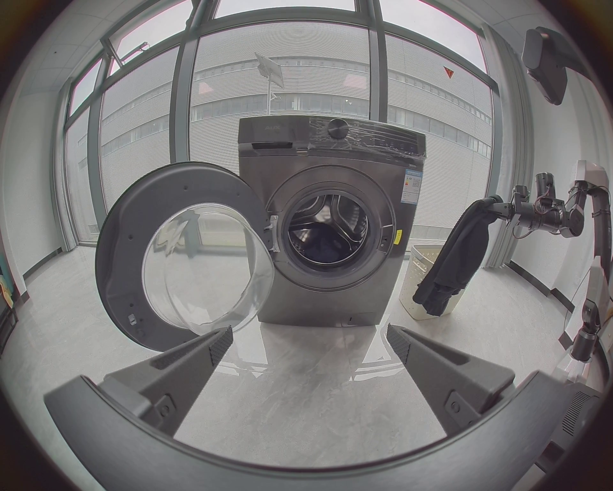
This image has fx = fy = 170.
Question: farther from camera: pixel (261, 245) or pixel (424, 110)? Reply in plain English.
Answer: Pixel (424, 110), by depth.

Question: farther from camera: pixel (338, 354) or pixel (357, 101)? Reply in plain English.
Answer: Pixel (357, 101), by depth.

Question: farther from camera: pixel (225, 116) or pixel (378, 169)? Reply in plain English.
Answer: Pixel (225, 116), by depth.

